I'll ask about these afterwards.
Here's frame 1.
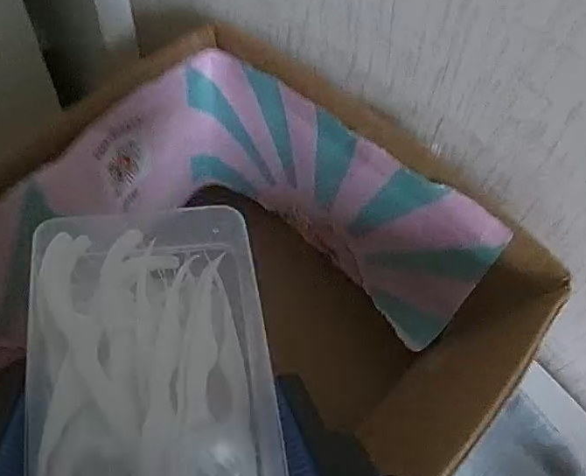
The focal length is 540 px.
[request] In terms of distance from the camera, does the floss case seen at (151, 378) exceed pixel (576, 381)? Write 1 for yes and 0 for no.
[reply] 0
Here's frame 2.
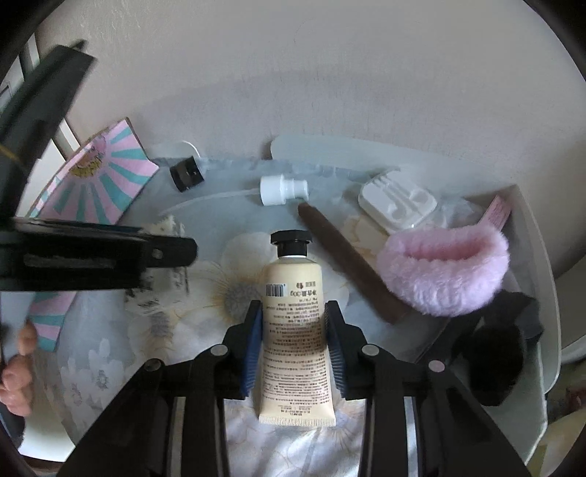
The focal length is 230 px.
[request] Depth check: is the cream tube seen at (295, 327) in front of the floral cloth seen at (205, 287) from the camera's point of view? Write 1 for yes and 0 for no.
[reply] 1
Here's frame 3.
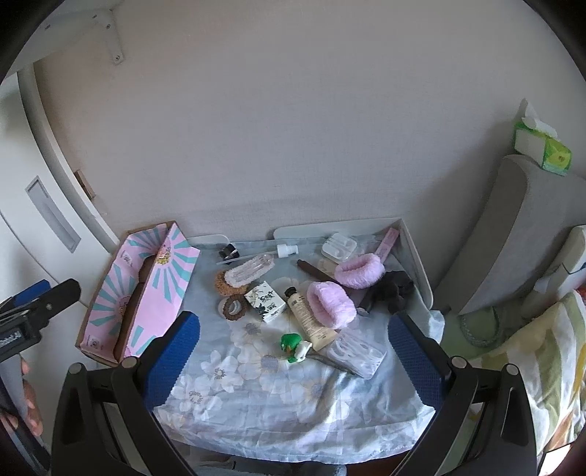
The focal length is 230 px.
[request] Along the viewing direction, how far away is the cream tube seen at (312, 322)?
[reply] Estimated at 13 in.
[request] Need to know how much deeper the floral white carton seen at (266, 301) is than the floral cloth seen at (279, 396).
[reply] Approximately 4 in.
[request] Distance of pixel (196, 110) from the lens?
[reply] That's 11 in.
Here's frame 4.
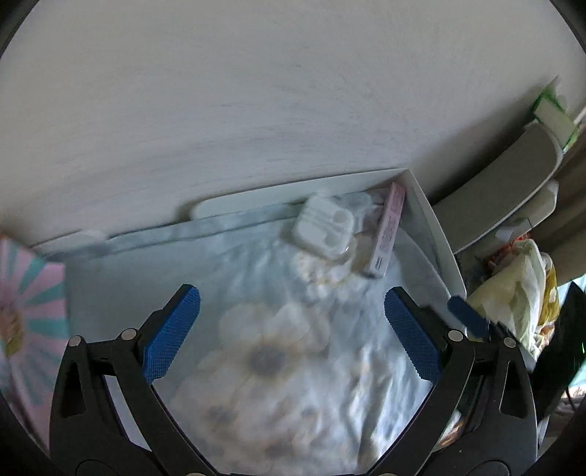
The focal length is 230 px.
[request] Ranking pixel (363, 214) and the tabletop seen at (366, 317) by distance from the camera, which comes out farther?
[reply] The more distant is pixel (363, 214).
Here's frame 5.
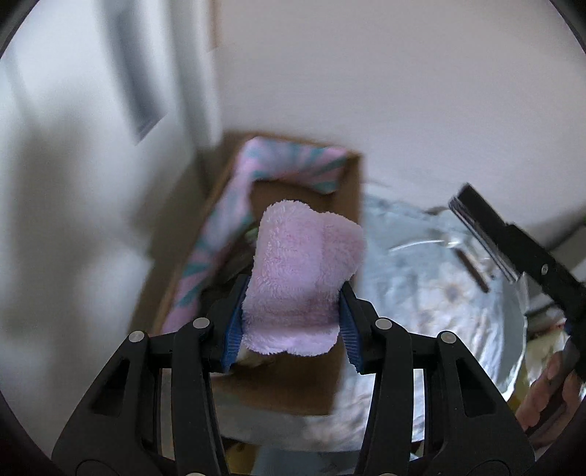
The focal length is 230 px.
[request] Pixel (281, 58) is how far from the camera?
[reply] It's 8 in away.
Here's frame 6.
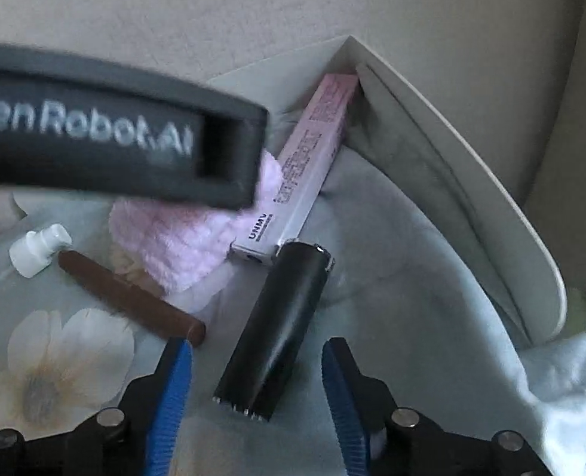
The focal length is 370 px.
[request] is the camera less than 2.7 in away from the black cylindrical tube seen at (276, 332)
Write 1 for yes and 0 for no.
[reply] 0
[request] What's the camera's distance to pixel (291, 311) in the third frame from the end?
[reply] Somewhere near 8 in.
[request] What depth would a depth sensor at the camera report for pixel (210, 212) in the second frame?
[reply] About 9 in from the camera.
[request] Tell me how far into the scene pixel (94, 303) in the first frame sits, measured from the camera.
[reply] Estimated at 4 in.
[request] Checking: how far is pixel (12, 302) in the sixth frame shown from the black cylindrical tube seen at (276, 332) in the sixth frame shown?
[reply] 8 in or so.
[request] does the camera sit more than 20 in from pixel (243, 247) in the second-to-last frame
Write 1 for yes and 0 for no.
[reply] 0
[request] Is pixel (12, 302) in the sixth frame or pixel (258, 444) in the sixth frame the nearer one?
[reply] Pixel (258, 444) in the sixth frame, it seems.
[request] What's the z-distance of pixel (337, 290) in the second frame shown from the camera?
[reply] Approximately 7 in.
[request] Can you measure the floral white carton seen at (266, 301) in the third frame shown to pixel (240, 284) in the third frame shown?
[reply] Just about 2 in.
